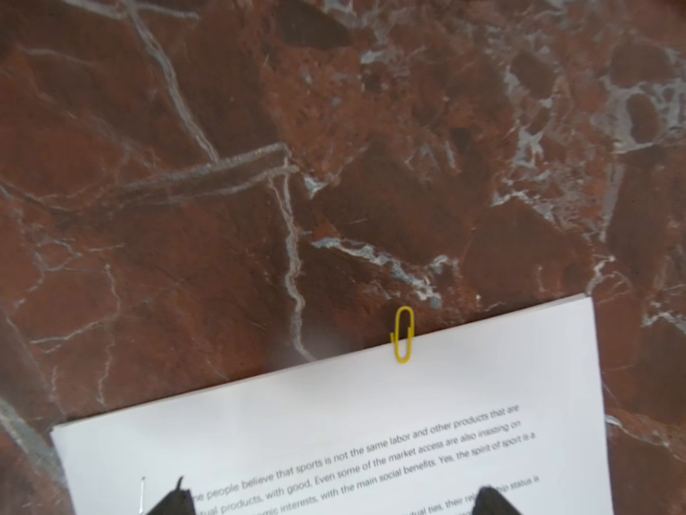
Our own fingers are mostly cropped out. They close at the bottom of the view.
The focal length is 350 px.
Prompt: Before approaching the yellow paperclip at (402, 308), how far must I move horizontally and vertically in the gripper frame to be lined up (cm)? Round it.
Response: right: 3 cm, up: 3 cm

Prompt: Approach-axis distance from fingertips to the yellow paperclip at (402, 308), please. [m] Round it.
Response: 0.06 m

